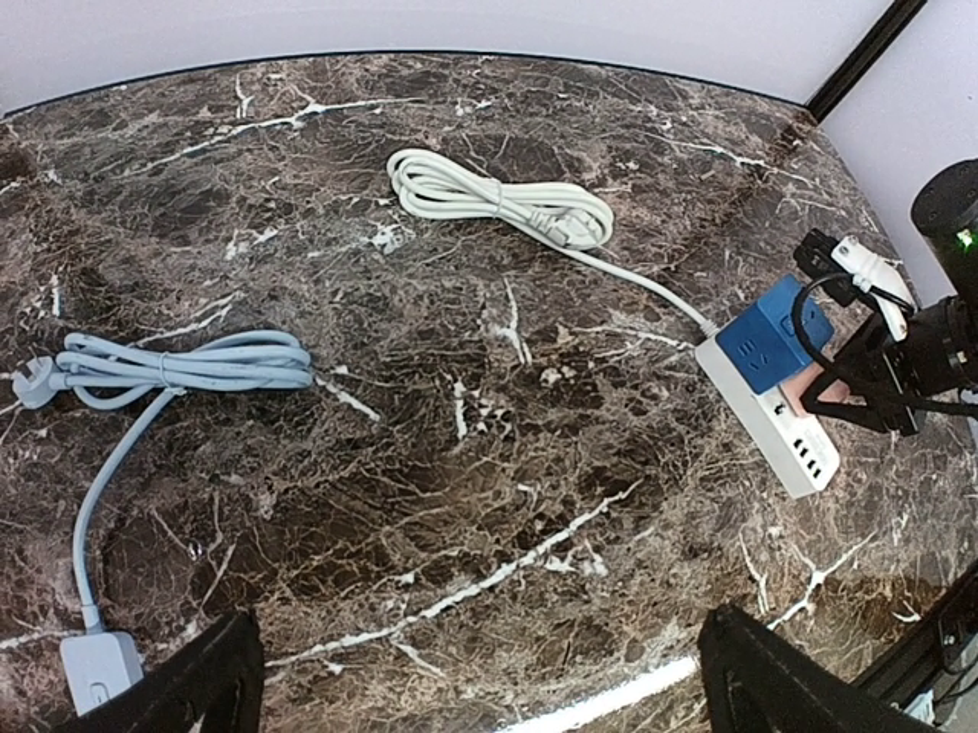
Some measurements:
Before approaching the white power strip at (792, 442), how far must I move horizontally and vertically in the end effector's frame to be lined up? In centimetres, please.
right: 24.4 centimeters; down: 11.2 centimeters
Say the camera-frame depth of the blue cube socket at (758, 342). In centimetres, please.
34.0 centimeters
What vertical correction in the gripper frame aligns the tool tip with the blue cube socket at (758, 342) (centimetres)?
down: 3.5 centimeters
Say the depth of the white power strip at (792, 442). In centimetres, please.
35.9 centimeters
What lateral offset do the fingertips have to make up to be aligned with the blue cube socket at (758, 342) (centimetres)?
right: 19.9 centimeters
